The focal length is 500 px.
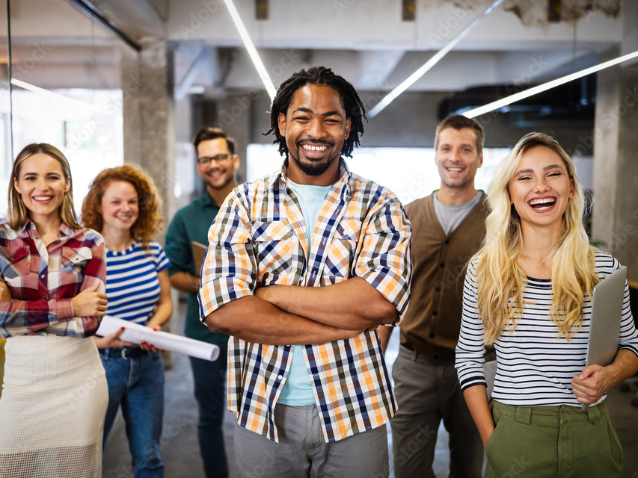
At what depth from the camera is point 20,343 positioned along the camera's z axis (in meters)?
1.72

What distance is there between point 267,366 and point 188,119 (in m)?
9.06

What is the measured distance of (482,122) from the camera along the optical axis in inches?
398

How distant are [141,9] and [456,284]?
3577mm

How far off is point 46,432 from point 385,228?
139 centimetres

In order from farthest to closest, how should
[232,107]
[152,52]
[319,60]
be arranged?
[232,107], [319,60], [152,52]

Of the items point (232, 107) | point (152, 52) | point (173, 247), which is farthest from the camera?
point (232, 107)

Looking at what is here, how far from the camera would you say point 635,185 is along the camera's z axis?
568 centimetres

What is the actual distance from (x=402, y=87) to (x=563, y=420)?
4.30 metres

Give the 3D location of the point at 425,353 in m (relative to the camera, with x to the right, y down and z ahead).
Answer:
(0.49, 0.53, 2.31)

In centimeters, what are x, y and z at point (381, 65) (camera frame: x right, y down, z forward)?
(87, -246, 712)

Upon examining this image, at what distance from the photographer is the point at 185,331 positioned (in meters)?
2.70

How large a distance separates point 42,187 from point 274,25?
3875mm

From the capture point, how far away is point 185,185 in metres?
9.78

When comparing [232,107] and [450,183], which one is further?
[232,107]

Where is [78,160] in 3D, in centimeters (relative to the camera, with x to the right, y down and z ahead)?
(-183, -60, 374)

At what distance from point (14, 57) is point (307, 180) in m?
2.19

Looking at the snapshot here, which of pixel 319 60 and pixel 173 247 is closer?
pixel 173 247

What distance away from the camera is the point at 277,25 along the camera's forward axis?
506 centimetres

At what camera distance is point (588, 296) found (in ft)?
5.37

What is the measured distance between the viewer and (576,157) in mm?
9428

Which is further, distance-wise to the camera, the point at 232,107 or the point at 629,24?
the point at 232,107

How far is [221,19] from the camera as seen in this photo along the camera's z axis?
5.00m
